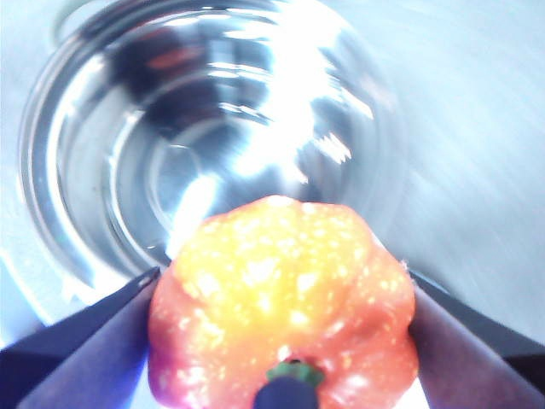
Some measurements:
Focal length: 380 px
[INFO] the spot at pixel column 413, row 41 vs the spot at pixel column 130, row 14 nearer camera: spot at pixel column 130, row 14
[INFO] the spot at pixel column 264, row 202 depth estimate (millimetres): 115
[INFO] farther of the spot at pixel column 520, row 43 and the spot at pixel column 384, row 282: spot at pixel column 520, row 43
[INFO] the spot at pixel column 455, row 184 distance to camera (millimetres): 378
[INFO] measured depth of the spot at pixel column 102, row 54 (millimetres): 265
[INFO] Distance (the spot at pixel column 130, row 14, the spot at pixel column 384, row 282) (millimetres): 247
